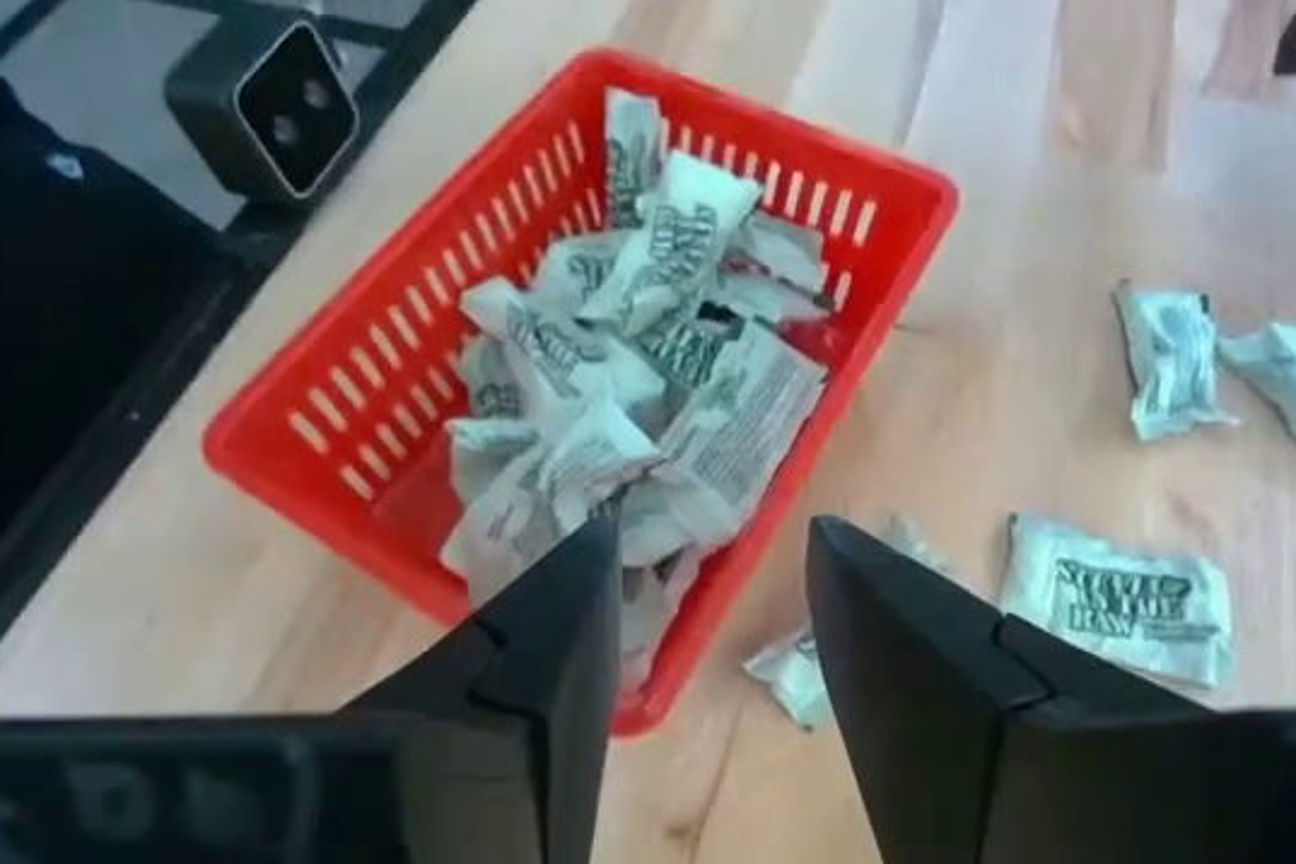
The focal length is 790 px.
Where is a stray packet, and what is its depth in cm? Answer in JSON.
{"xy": [1135, 606], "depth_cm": 19.3}
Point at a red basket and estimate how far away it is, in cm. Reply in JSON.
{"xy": [327, 442], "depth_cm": 18.9}
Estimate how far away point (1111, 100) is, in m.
0.287
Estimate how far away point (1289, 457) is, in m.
0.217
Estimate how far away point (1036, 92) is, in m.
0.290
